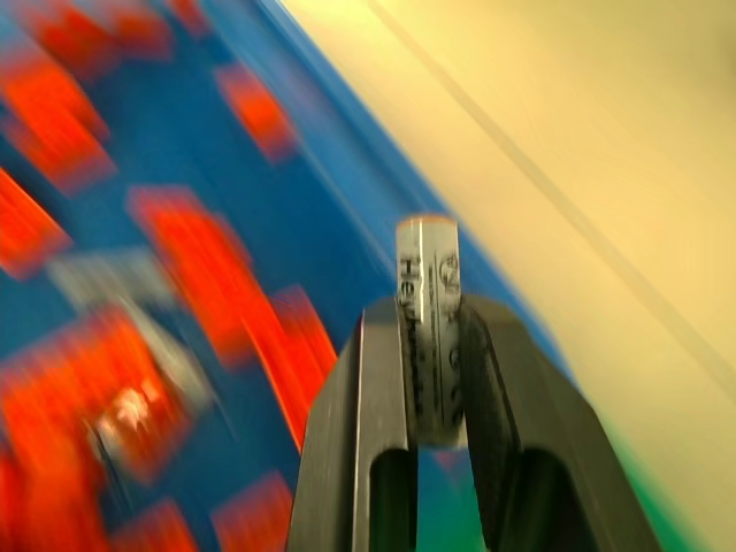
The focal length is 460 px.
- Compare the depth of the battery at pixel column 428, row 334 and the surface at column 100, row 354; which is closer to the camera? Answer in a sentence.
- The battery at pixel column 428, row 334 is nearer.
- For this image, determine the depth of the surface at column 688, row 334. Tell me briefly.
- Around 215 millimetres.
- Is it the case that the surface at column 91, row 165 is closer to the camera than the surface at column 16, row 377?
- no
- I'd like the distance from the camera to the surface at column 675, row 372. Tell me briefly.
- Close to 207 millimetres.
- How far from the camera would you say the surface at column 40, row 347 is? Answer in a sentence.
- It's 176 millimetres away.
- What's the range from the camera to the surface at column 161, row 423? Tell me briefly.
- Estimated at 169 millimetres.
